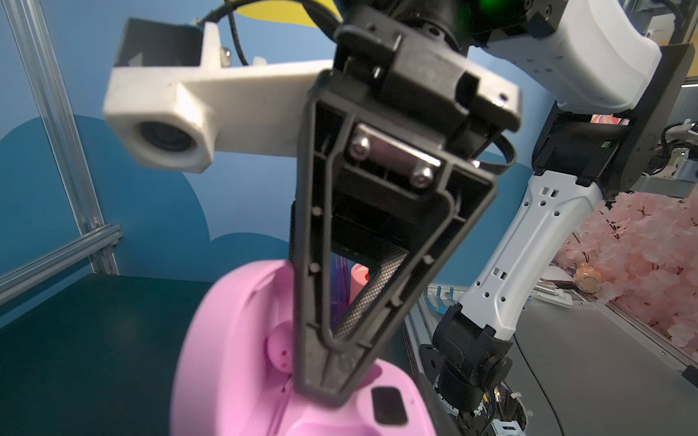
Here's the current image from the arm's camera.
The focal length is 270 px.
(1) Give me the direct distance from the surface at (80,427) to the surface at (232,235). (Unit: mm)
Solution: Approx. 381 mm.
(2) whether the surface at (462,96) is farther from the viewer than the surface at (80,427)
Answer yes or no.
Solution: No.
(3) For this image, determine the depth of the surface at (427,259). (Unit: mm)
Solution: Approx. 81 mm.
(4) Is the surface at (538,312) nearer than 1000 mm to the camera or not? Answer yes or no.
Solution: Yes.
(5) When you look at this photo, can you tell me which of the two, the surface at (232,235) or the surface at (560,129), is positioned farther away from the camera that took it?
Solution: The surface at (232,235).
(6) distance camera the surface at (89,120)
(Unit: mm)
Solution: Approx. 528 mm.
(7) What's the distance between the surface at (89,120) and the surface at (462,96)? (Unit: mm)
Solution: Approx. 715 mm.
